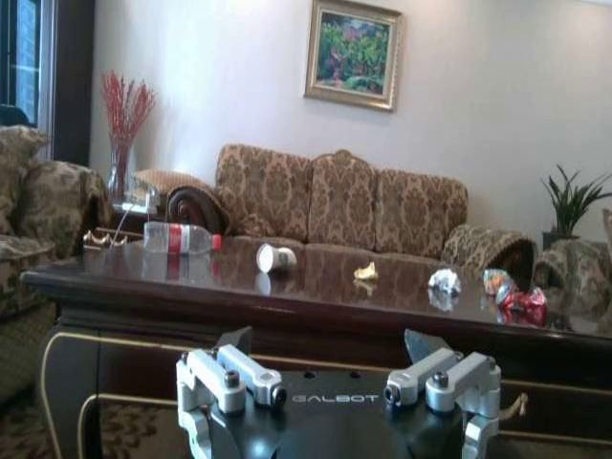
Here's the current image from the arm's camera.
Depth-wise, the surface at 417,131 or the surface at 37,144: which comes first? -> surface at 37,144
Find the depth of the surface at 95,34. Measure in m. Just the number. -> 2.59
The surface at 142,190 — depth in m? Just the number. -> 2.22
